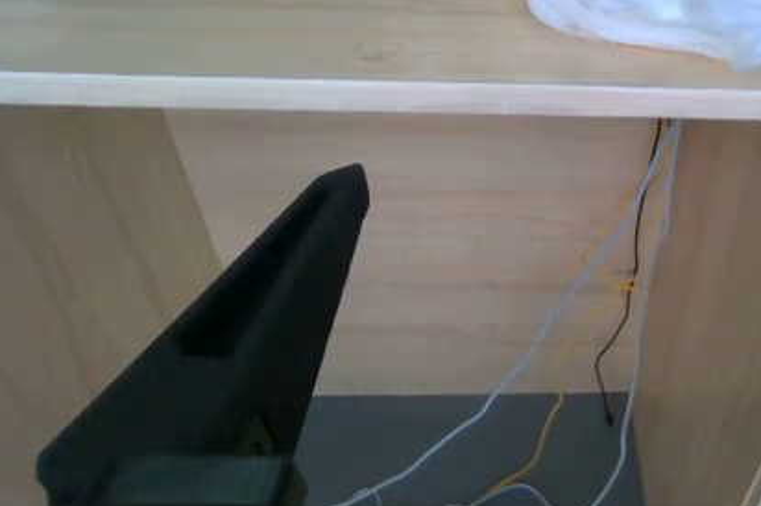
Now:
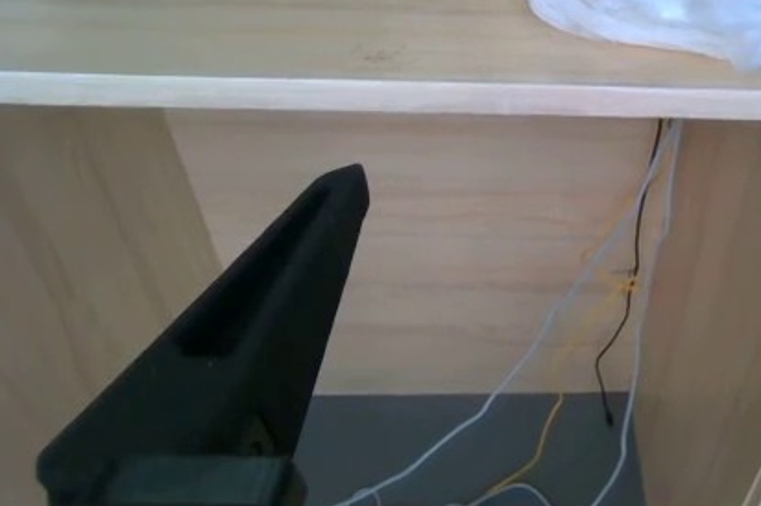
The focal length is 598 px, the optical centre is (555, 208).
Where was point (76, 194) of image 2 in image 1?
[76, 195]
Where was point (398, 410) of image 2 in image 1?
[398, 411]
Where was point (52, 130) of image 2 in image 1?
[52, 131]
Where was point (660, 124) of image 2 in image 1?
[659, 124]
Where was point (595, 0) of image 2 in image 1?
[593, 1]
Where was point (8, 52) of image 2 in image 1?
[8, 53]
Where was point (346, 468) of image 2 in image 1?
[346, 468]
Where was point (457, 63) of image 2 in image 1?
[455, 64]
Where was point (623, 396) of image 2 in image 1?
[623, 396]
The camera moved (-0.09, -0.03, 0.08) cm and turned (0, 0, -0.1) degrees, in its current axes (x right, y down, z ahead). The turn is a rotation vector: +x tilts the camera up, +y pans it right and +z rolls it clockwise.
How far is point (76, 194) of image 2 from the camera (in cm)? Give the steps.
Match in image 1: (76, 195)
Lens distortion: small
With the camera's turn undone = (76, 195) rotated by (0, 0, 0.1) degrees = (76, 194)
Shift in x = 76 − 76 = 0 px, too small to triangulate
Depth ≈ 65.1 cm
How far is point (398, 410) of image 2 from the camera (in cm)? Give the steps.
Match in image 1: (398, 411)
Lens distortion: small
With the camera's turn undone = (398, 411) rotated by (0, 0, 0.1) degrees = (398, 411)
Shift in y = 411 − 410 = 1 px, too small to triangulate
Depth ≈ 114.9 cm
